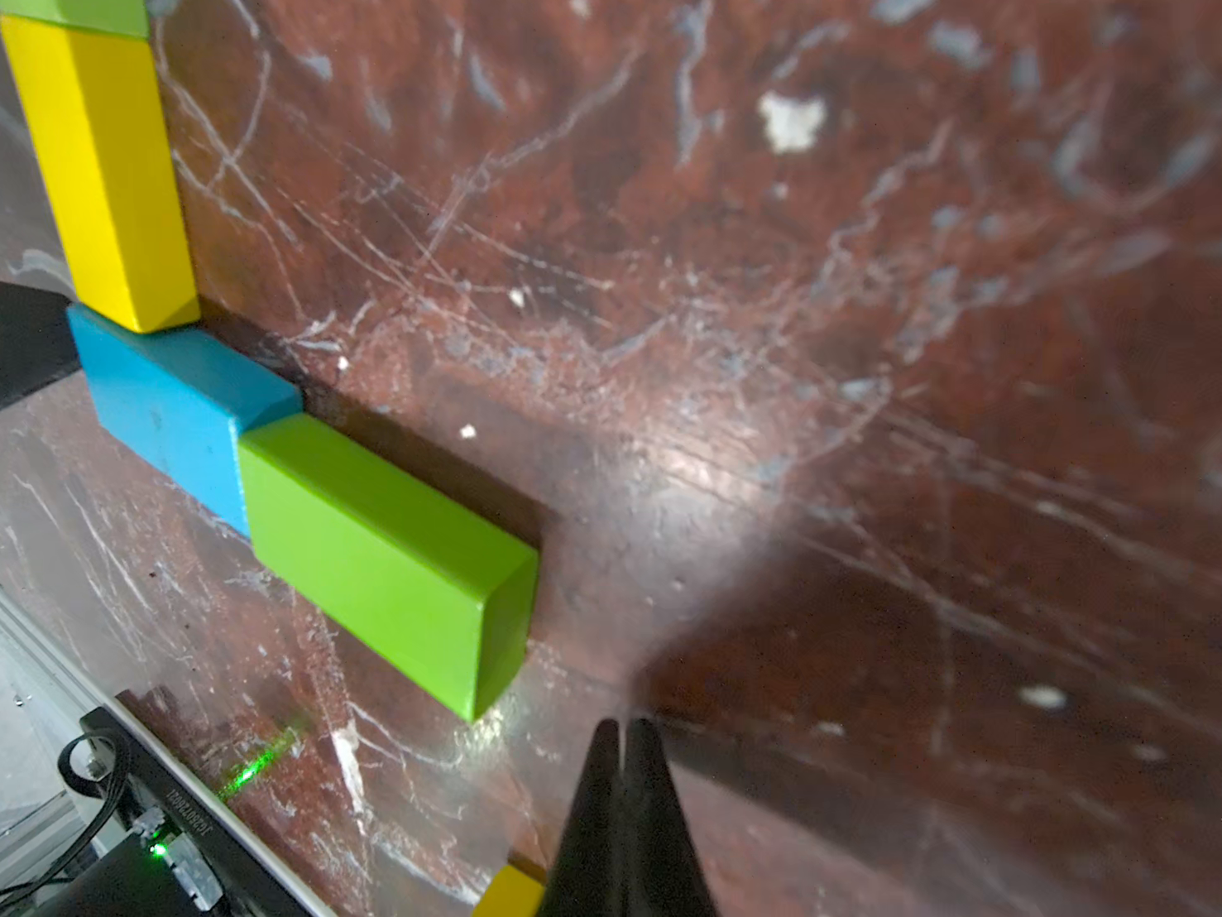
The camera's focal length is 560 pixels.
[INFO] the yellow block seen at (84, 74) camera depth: 9 cm
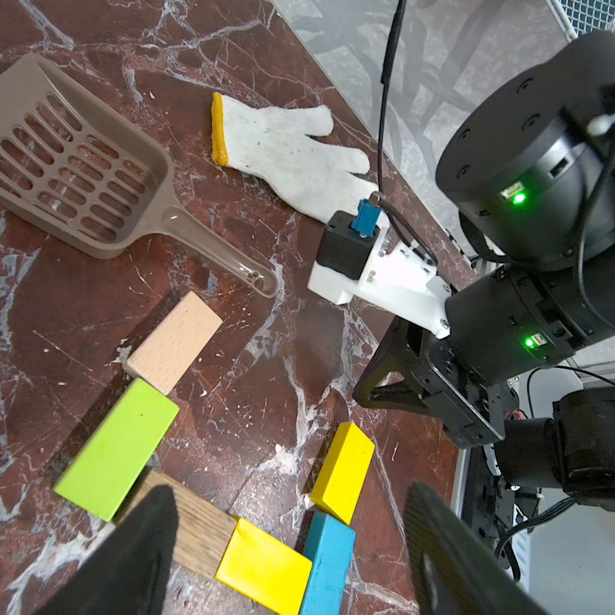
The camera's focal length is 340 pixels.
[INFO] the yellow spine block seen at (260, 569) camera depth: 20 cm
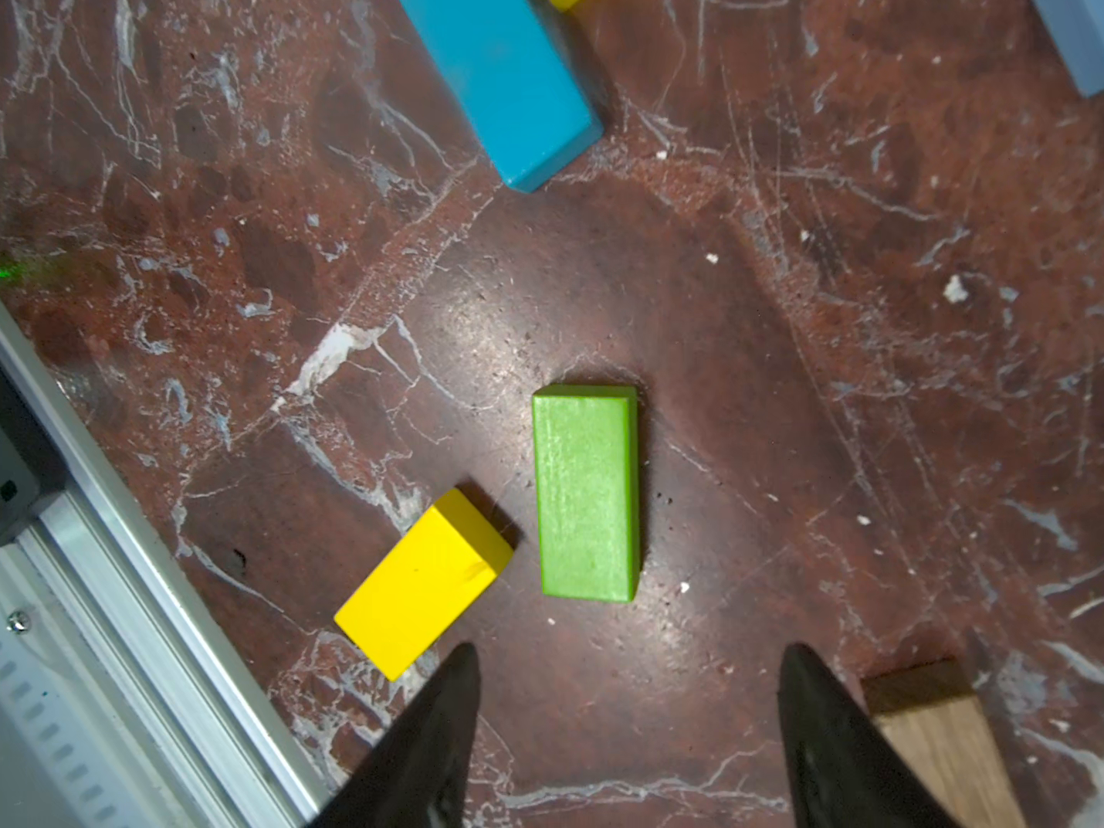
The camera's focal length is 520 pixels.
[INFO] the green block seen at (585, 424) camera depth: 15 cm
